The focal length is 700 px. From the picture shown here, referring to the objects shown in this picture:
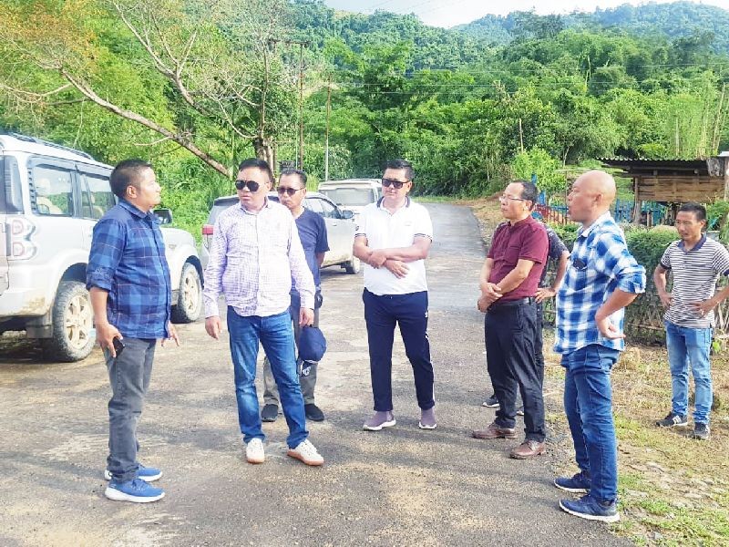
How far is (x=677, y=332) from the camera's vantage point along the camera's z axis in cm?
545

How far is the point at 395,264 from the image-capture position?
485 cm

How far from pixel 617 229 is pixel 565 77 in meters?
46.8

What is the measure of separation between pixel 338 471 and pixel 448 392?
2089 mm

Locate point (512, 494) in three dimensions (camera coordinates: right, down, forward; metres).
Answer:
(0.85, 1.27, 4.04)

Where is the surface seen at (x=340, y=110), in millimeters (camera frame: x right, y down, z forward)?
(-1688, -11367, 49000)

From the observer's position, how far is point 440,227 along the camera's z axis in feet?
83.8

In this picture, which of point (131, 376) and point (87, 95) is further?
point (87, 95)

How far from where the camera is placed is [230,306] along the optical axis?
4441 millimetres

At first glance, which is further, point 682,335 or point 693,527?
point 682,335

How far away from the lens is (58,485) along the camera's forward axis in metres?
4.06

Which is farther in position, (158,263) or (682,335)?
(682,335)

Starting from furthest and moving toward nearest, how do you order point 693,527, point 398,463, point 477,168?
point 477,168 → point 398,463 → point 693,527

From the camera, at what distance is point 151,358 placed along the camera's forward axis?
13.4ft

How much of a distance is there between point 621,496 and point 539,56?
64.8 meters

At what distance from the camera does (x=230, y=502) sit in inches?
151

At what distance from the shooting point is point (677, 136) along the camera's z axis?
2955 cm

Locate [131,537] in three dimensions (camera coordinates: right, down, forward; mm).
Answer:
(-1140, 1291, 3432)

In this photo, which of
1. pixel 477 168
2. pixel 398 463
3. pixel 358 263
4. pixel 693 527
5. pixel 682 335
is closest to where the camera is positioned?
pixel 693 527

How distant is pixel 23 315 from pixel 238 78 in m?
18.0

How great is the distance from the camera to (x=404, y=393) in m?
6.12

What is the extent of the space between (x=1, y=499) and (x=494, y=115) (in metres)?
40.0

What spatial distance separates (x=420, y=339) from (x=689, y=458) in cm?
199
